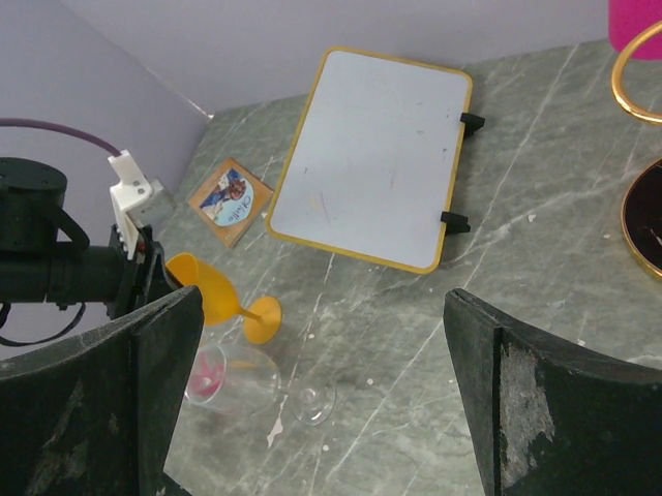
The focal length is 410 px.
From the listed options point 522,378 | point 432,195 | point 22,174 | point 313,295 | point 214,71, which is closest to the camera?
point 522,378

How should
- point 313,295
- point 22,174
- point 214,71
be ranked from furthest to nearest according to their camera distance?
1. point 214,71
2. point 313,295
3. point 22,174

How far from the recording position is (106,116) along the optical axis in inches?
32.78

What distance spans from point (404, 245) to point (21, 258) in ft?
1.22

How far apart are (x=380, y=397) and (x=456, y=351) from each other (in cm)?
36.6

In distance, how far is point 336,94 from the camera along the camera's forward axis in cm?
54.9

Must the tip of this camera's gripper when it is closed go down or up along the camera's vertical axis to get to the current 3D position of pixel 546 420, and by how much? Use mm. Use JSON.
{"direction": "down", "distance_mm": 17}

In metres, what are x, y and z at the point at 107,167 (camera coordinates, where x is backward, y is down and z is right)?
(-0.842, -0.161, -0.483)

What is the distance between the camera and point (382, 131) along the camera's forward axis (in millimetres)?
530

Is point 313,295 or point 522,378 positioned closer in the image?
point 522,378

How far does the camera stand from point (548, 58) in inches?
21.03

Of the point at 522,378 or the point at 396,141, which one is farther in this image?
the point at 396,141

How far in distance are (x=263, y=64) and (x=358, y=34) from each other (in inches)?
8.83

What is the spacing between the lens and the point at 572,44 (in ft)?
1.72

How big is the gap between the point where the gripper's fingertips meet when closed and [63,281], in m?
0.32

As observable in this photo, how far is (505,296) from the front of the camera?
440 mm

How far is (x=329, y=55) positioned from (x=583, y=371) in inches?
22.89

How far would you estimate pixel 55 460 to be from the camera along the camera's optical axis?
2.82 inches

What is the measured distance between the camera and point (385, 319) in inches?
19.95

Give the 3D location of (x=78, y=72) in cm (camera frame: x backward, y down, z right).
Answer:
(-78.7, -33.7, -51.0)

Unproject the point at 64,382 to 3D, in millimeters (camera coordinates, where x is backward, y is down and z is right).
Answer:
(-74, 25, -50)

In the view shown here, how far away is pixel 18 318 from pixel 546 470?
92.0 cm

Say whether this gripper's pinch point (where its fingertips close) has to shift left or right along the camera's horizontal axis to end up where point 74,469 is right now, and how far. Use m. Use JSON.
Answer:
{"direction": "left", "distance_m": 0.047}

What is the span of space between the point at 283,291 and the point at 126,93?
59.3cm

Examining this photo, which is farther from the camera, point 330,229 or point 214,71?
point 214,71

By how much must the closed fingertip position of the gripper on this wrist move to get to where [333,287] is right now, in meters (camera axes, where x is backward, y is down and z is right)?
(-0.423, 0.043, -0.004)

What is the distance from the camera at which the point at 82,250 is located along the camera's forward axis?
1.204 ft
